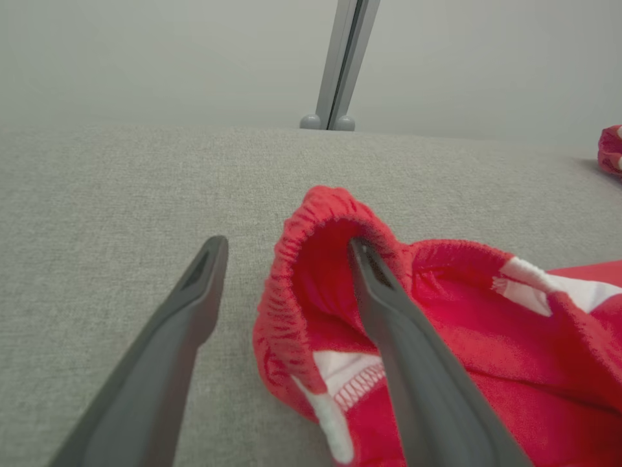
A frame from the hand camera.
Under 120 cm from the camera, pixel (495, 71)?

yep

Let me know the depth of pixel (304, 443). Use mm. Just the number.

124

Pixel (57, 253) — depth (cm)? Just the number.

16.3

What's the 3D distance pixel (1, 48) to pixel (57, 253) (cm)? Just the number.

51.7

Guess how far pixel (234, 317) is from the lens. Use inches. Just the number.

6.1

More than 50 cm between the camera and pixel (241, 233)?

nope

